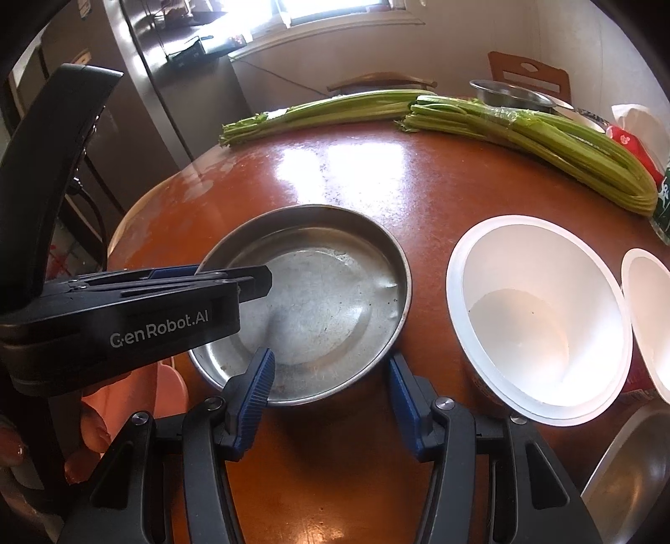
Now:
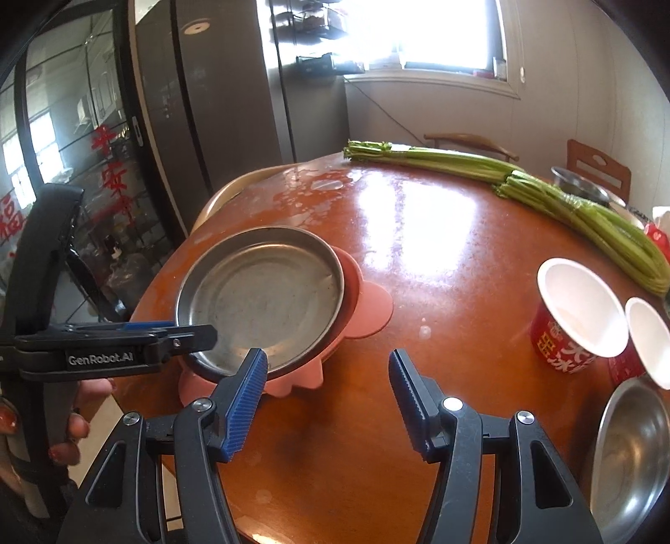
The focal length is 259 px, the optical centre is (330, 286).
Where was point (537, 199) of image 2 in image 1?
[457, 123]
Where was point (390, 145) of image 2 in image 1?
[265, 115]
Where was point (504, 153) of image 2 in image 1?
[418, 82]
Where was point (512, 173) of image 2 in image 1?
[417, 99]
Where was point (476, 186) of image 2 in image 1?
[377, 127]
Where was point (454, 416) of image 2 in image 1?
on the gripper
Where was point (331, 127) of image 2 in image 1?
[227, 112]
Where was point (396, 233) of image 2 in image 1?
hidden
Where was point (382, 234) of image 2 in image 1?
hidden
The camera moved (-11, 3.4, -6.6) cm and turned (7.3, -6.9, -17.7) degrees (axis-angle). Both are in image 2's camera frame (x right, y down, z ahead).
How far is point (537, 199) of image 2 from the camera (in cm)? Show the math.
Same point in image 1: (457, 123)
Lens distortion: too large to triangulate
Depth ~ 33.6 cm
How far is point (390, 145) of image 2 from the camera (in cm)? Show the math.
Same point in image 1: (265, 115)
Lens distortion: too large to triangulate
Depth ~ 51.2 cm
